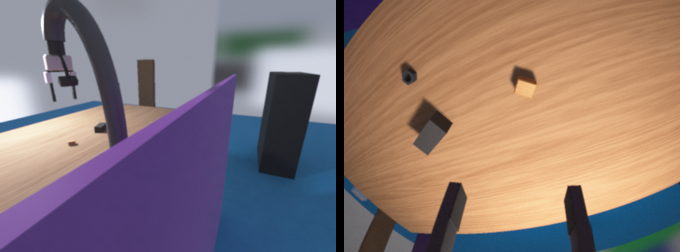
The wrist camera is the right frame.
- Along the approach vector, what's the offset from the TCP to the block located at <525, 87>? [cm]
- 18.7cm
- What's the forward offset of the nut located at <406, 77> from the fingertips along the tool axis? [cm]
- 20.3cm
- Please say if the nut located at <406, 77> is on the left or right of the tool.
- left
